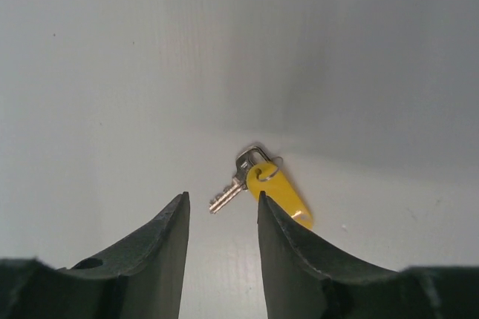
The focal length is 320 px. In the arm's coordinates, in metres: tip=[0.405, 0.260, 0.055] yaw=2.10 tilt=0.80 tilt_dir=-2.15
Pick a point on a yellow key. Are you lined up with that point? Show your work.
Yellow key: at (266, 177)
Spot straight below the gripper: (250, 184)
Gap right in the picture ≈ 0.009 m
Gap up in the picture ≈ 0.005 m
Picture right, in the arm's axes = (cos(yaw), sin(yaw)) = (cos(2.10), sin(2.10)) = (-0.505, 0.863)
Picture up, in the arm's axes = (-sin(yaw), cos(yaw)) = (-0.863, -0.505)
Move = gap right · picture right + gap up · picture up = 0.009 · (-0.505, 0.863) + 0.005 · (-0.863, -0.505) = (-0.009, 0.005) m
Target = tip + move = (0.405, 0.260) + (-0.009, 0.005) = (0.396, 0.265) m
Distance to move = √((-0.009)² + 0.005²) = 0.010 m
Lined up (within 0.02 m)? 0.010 < 0.02, so yes
